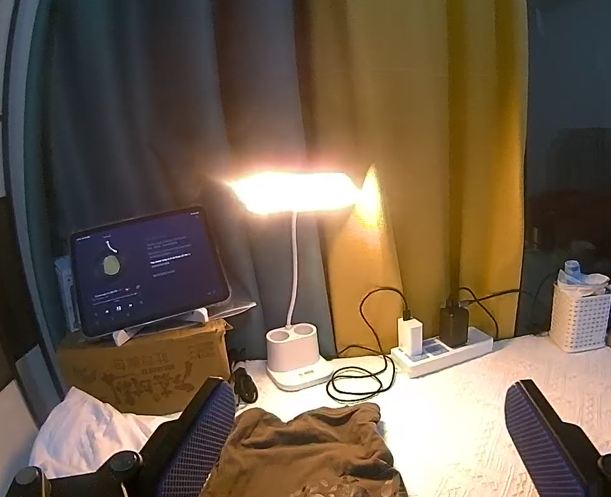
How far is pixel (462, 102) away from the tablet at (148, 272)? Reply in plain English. The distance of pixel (462, 102) from the tablet at (148, 272) is about 55 centimeters.
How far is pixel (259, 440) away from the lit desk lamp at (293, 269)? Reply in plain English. The distance of pixel (259, 440) from the lit desk lamp at (293, 269) is about 28 centimeters.
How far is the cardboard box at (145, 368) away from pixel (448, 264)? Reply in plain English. The distance of the cardboard box at (145, 368) from pixel (448, 264) is about 52 centimeters.
